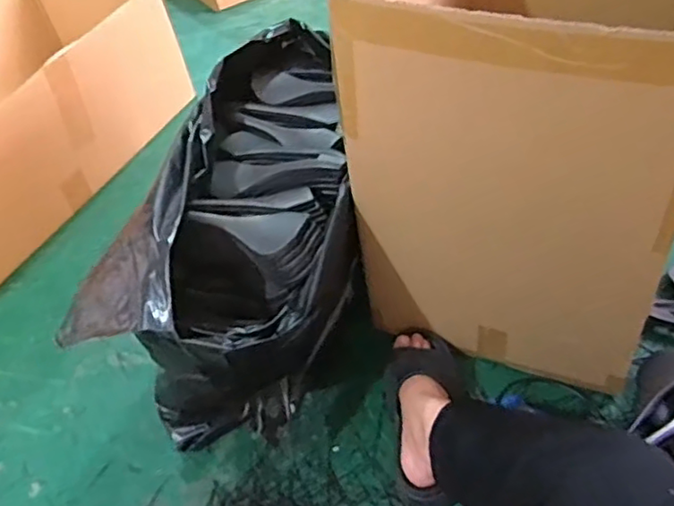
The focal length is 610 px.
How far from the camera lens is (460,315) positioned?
36.29 inches

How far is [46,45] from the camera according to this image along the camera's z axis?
1597mm

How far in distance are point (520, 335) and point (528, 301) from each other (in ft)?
0.226

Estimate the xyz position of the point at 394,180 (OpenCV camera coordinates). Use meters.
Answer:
(0.078, -0.097, 0.787)

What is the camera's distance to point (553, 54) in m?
0.543

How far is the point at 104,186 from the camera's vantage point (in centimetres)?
138.7

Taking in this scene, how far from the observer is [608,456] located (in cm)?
49.4

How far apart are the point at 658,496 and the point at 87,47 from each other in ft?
3.916

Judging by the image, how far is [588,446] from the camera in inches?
20.15

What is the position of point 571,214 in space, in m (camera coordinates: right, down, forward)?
(0.295, -0.049, 0.730)

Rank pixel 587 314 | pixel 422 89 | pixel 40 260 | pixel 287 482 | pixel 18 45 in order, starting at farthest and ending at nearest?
pixel 18 45
pixel 40 260
pixel 287 482
pixel 587 314
pixel 422 89

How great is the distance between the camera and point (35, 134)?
46.71 inches

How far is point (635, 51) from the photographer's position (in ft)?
1.669

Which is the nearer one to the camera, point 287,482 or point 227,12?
point 287,482

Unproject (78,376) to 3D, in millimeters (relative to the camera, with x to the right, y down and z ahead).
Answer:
(-411, 191, 1082)

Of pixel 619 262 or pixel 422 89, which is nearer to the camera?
pixel 422 89

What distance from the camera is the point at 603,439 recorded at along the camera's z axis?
0.505m

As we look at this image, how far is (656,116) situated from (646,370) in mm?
514

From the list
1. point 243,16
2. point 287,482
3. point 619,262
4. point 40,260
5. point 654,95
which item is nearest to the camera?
point 654,95

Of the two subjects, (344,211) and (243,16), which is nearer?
(344,211)

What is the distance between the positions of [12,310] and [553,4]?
3.982 ft

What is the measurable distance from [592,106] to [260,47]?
24.06 inches

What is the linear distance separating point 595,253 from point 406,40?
14.45 inches
